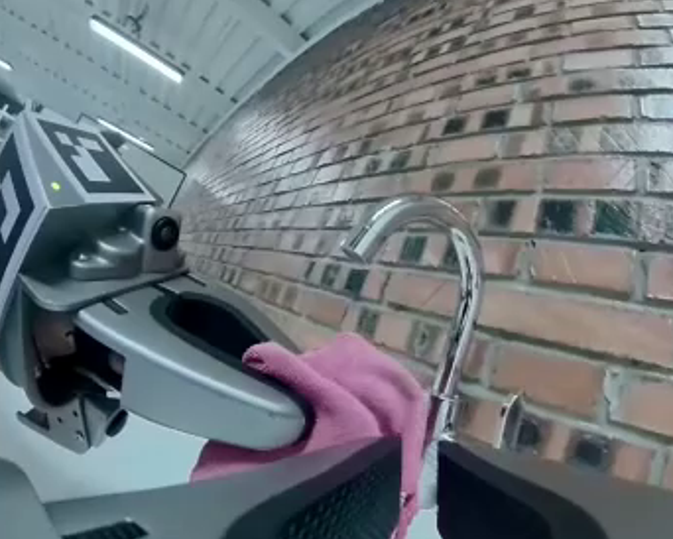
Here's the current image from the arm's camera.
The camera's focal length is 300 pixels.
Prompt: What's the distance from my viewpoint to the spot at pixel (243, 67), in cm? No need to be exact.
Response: 292 cm.

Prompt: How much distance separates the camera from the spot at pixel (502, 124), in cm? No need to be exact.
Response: I'd estimate 39 cm.

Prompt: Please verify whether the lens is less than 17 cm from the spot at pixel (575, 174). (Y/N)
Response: N

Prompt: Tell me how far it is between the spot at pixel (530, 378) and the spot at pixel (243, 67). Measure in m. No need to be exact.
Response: My estimate is 3.69 m.

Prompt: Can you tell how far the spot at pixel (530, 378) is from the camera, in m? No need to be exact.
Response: Looks like 0.24 m.

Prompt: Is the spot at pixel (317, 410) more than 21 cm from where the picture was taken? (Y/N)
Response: N

